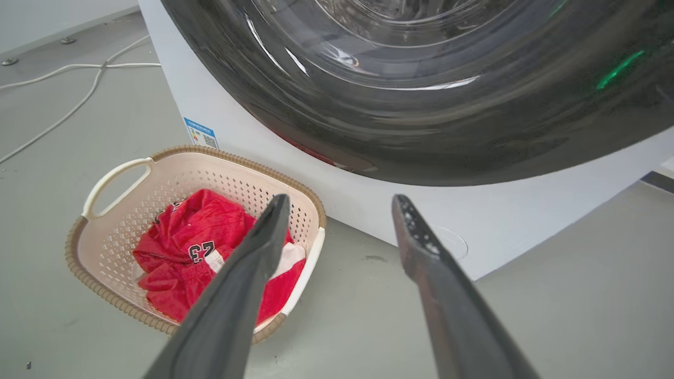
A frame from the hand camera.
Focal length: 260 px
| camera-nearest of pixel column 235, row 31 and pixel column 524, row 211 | pixel column 235, row 31 |
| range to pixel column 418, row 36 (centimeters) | 25.8 |
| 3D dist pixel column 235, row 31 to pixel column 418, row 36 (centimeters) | 20.4 |
